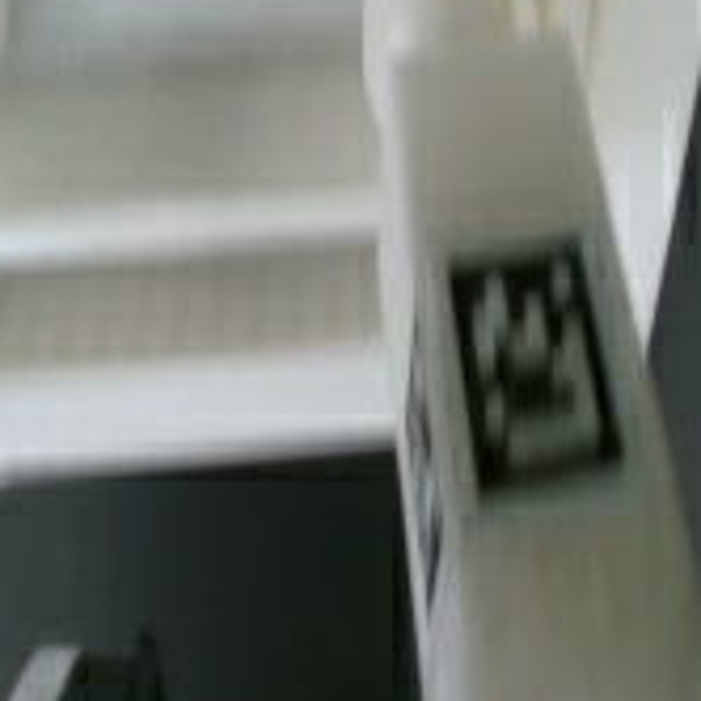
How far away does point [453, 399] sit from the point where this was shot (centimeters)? 10 centimeters
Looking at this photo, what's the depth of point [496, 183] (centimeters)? 11 centimeters
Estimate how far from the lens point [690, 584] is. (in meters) 0.09 meters
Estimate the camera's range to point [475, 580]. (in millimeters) 89 millimeters
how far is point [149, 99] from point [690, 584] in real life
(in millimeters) 136 millimeters
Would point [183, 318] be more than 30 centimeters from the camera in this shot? no
